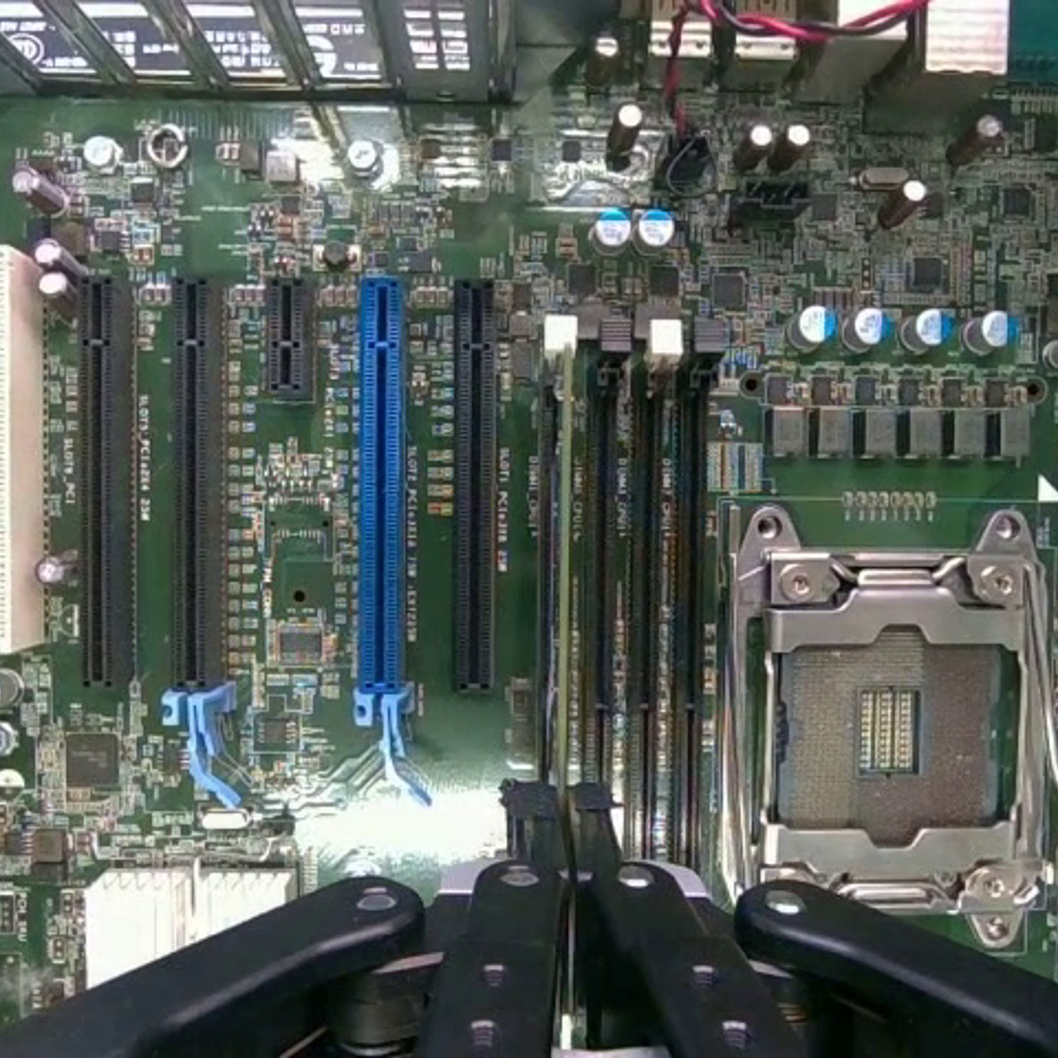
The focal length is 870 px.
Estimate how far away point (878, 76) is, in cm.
18.5
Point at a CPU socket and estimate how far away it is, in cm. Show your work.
Pixel: (889, 728)
Opposite edges: (719, 723), (1056, 729)
Size in pixels = √((1056 - 719)² + (729 - 723)²) = 337 px
Real size ≈ 7.9 cm
Distance = focal length × real size / size in pixels = 870 × 7.9 / 337 = 20.4 cm
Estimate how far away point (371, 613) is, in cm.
19.3
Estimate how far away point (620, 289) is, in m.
0.20
